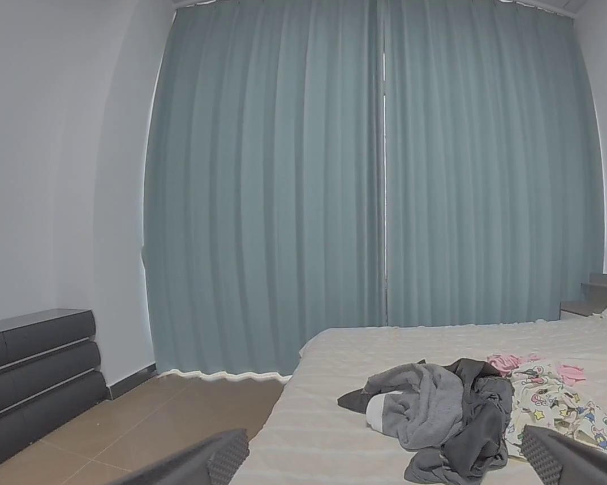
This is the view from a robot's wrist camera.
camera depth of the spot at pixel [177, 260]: 202 cm
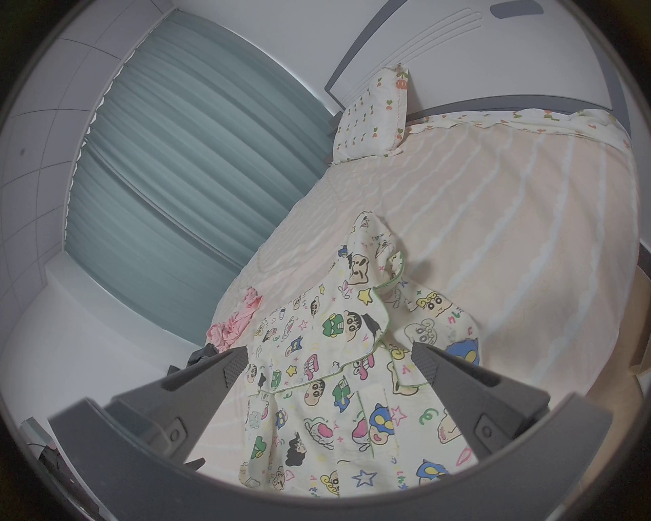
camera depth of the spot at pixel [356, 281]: 23 cm
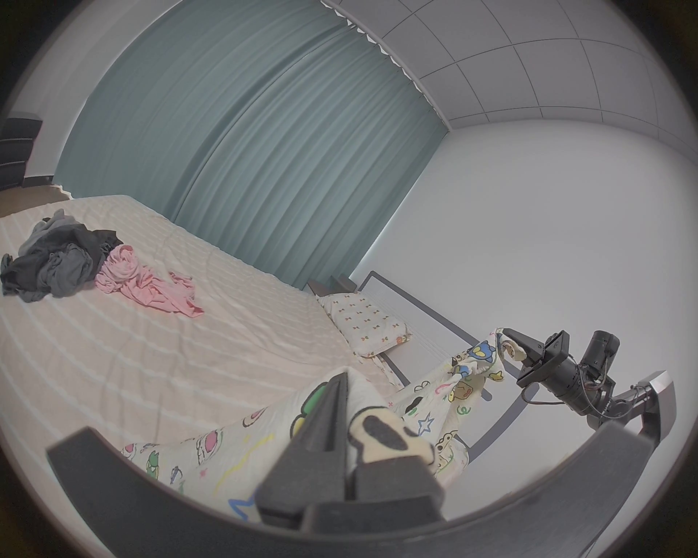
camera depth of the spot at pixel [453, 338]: 93 cm
